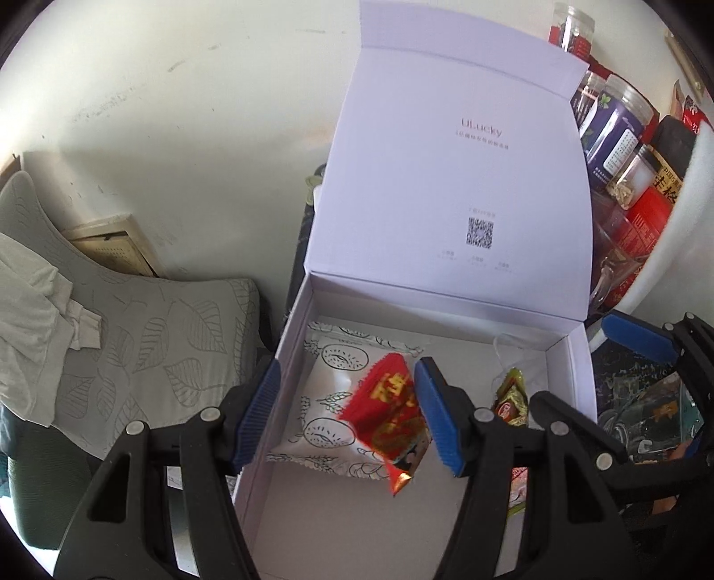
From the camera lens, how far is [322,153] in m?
0.379

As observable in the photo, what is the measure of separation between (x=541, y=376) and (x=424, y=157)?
8.16 inches

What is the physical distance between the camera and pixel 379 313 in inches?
7.96

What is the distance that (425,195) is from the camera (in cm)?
17.3

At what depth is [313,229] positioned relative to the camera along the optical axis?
18.2 centimetres

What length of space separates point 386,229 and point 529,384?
0.176 metres

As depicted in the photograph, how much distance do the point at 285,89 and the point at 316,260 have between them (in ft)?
0.917

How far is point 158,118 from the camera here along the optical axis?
0.298m

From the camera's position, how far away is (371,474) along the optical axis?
0.443 ft

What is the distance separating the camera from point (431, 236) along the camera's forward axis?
172 mm

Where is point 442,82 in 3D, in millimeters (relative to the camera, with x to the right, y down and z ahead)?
(80, -174, 177)

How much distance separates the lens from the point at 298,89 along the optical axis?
0.295m

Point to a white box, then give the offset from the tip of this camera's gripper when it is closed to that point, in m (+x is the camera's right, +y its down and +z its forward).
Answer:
(286, 353), offset (-0.036, 0.004, 0.024)

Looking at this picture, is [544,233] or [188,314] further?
[188,314]

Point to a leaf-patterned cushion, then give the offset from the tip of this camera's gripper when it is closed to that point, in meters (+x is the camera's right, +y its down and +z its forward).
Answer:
(156, 339), offset (-0.425, 0.084, 0.362)

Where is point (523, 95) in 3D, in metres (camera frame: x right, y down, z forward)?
(0.162, -0.177, 0.170)

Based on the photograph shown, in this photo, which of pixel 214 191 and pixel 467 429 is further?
pixel 214 191

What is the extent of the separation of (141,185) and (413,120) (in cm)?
51.6

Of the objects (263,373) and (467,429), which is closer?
(467,429)

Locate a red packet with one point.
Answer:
(388, 420)
